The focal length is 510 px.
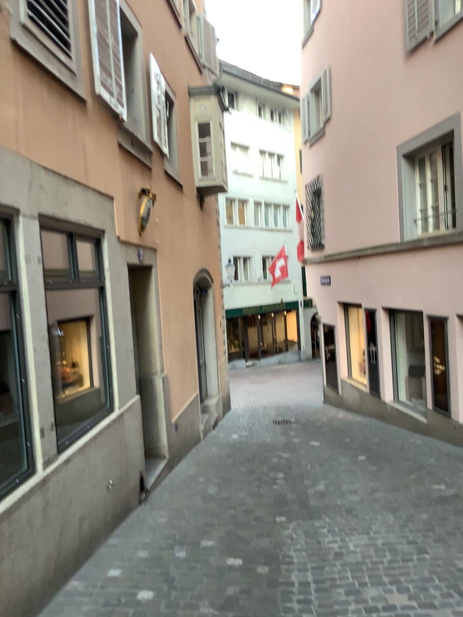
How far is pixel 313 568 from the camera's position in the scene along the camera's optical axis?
11.5 ft

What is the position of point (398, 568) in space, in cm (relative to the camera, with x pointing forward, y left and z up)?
(344, -111, -176)

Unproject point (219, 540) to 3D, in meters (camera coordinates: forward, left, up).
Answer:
(4.06, 0.10, -1.85)

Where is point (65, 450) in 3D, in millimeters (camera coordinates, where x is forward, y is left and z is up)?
(3539, 1157, -996)

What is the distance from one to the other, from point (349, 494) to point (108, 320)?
283cm

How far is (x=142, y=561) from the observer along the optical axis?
3723mm

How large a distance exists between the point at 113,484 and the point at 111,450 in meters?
0.30

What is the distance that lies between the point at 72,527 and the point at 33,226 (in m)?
2.09

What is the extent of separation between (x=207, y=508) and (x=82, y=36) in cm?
429

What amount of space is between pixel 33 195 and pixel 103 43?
90.7 inches

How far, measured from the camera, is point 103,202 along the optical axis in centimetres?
465

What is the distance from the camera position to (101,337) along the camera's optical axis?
4.62 meters

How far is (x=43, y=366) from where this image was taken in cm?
335

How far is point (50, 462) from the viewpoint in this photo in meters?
3.34

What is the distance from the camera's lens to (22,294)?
3.19 metres

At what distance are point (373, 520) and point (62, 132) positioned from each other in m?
3.97

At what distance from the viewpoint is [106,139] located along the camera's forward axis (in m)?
4.75

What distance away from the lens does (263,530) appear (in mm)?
4203
